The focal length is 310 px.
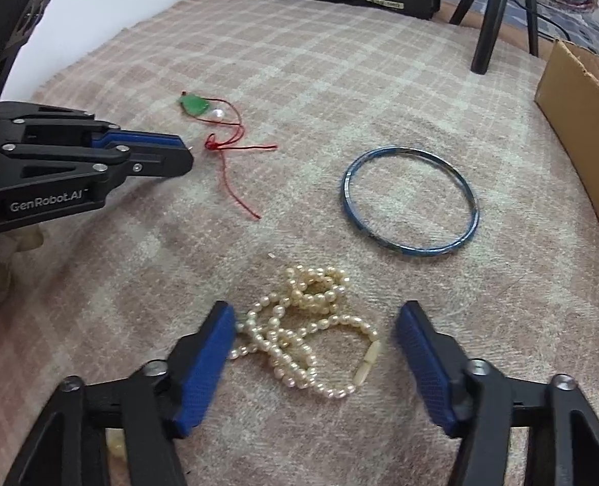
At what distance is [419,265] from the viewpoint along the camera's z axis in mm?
126

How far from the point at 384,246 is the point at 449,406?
0.08m

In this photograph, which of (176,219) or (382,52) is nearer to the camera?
(176,219)

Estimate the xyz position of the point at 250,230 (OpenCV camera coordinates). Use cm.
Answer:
(-2.3, -0.6, 14.3)

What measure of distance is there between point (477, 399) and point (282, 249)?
3.84 inches

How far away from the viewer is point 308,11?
0.986ft

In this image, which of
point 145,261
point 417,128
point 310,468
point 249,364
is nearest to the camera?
point 310,468

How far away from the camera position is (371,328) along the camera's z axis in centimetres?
11.3

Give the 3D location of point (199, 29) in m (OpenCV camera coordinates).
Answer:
(-0.124, -0.252, 0.296)

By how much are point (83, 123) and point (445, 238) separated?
0.673 feet

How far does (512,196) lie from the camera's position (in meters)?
0.14

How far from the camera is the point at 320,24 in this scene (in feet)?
0.89

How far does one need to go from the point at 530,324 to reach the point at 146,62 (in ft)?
1.22

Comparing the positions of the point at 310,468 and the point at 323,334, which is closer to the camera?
the point at 310,468

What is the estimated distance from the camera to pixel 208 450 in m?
0.10

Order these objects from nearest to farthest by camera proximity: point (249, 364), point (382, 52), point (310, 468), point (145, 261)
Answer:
point (310, 468) < point (249, 364) < point (145, 261) < point (382, 52)

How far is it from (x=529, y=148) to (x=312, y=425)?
20.3 cm

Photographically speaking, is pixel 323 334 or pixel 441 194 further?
pixel 441 194

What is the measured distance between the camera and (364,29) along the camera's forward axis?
0.26m

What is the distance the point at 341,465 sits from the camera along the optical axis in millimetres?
90

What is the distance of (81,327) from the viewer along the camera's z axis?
0.12 metres

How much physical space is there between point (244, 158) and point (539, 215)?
16.7 centimetres

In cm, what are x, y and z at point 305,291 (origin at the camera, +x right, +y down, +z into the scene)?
(0.2, 1.9, 12.3)
